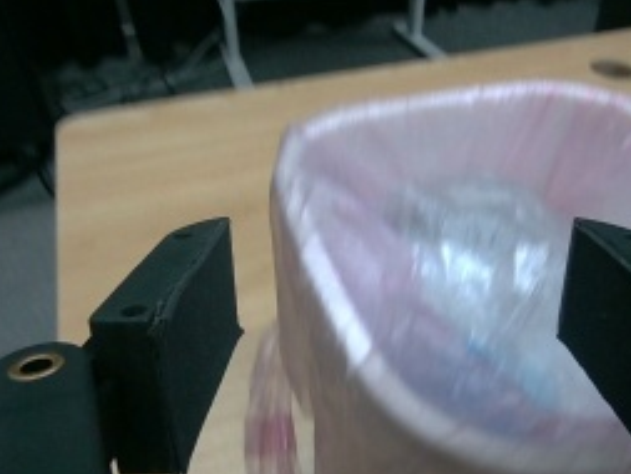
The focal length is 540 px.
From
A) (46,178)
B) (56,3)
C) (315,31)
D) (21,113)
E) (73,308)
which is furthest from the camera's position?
(315,31)

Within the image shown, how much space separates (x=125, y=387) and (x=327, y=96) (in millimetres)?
473

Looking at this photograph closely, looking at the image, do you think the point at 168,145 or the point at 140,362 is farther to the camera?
the point at 168,145

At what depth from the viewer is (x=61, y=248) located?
36.1 centimetres

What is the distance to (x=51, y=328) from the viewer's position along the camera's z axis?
1.163m

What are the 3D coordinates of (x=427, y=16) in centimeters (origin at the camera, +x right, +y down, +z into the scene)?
(50.7, -99.2, 242.0)

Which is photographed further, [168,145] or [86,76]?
[86,76]

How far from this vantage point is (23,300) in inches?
48.19

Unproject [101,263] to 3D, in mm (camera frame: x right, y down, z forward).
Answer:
(-134, 17, 351)

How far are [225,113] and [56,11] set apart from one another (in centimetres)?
179.8

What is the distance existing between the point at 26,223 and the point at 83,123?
1.081 meters

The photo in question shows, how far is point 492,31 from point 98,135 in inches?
86.74

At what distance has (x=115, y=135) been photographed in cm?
46.8

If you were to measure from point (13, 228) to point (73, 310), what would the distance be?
4.101ft

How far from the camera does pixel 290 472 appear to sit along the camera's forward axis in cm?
23.3

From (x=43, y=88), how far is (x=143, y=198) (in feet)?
4.223

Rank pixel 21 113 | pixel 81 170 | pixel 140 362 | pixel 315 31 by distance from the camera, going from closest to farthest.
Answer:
pixel 140 362, pixel 81 170, pixel 21 113, pixel 315 31

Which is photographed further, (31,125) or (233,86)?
(233,86)

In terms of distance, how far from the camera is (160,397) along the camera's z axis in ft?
0.243

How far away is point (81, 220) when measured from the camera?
1.255 ft

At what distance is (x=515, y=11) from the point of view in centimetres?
247.6

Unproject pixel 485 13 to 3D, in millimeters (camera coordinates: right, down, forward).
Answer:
(778, -1021, 2440)

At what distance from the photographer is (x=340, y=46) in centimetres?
224.6
